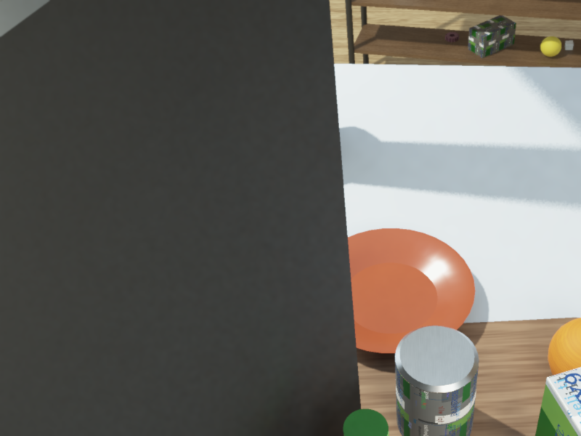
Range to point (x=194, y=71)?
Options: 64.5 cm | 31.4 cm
31.4 cm
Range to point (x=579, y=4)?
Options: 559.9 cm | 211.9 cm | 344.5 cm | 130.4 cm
211.9 cm
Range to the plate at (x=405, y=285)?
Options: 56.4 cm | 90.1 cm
90.1 cm
